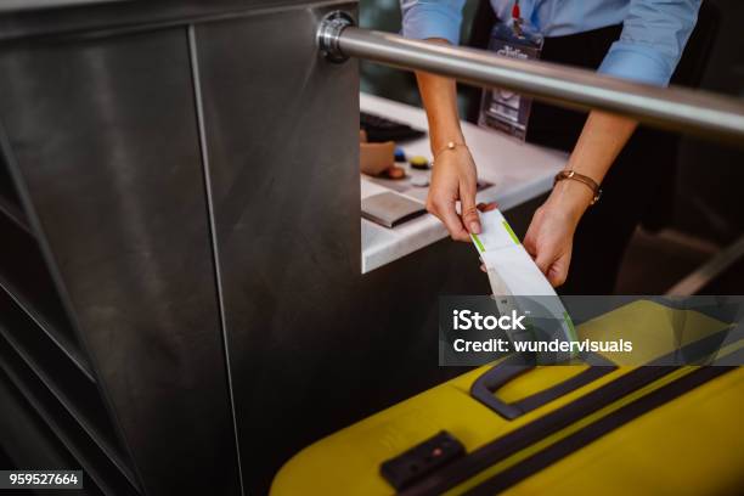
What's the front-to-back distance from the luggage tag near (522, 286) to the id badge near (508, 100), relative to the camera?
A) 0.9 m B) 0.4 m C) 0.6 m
B
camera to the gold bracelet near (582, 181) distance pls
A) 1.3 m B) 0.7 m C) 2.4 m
A
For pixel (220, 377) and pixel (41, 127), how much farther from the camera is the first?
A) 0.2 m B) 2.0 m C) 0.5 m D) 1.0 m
A
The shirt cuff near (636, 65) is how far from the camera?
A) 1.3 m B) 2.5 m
A
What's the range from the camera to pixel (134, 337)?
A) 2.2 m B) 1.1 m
B
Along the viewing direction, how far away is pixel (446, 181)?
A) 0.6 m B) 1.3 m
B
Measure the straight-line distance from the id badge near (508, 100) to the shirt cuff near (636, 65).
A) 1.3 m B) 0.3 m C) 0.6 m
B
